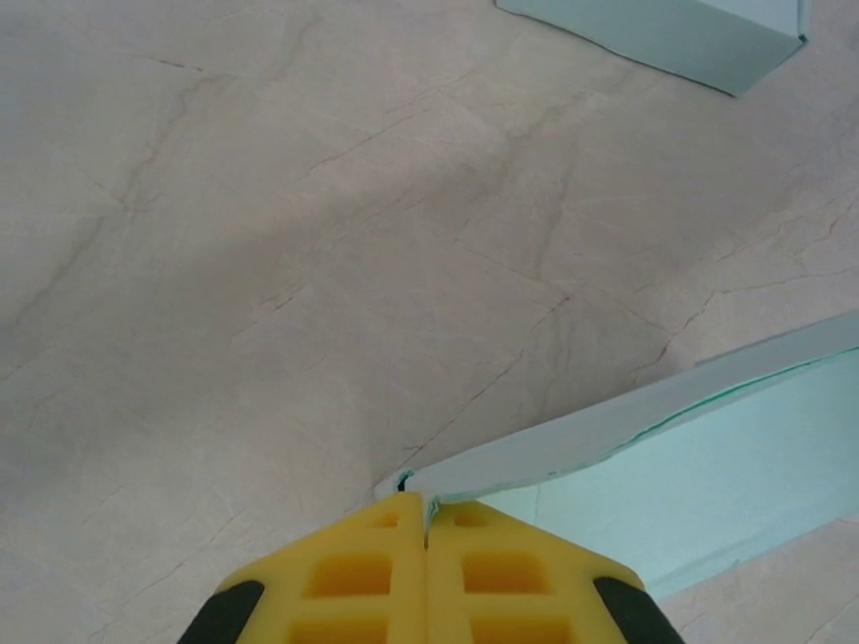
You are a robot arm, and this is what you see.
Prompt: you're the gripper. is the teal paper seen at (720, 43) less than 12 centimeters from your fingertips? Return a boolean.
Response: False

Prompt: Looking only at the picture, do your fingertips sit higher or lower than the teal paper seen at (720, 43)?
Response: Lower

